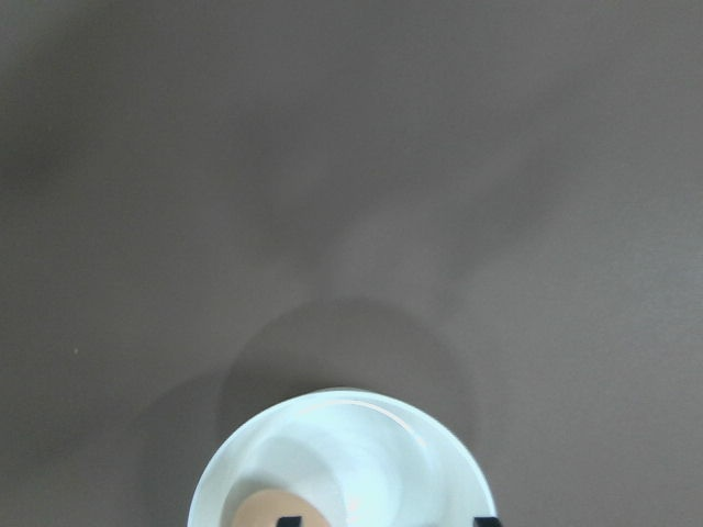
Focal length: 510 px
(1) how far away is the spot at 565,503 from the camera in this shot
Use mm. No need to be exact. Tell me briefly.
Solution: Estimated at 242 mm.
(2) Is the spot at 611,242 less than 200 mm away from where the picture was taken? Yes or no?
Solution: No.
(3) How far does the spot at 124,103 lie from the point of view of this shot? Use mm. No need to be exact. Tell me briefly.
Solution: Around 234 mm.
(4) From this vantage point, how far off is the spot at 520,35? Use mm. No need to be exact. Tell me briefly.
Solution: That's 237 mm.
(5) For the log: distance between the spot at 534,425 and the spot at 124,103? Use mm. No need to be exact. Tell me briefly.
Solution: ~242 mm
(6) Report the depth value at the spot at 422,378. Use mm. No need to be exact. Tell me briefly.
Solution: Depth: 240 mm.
(7) What depth would a depth sensor at the camera report for the spot at 534,425? Use mm. No need to be exact. Tell me briefly.
Solution: 241 mm.
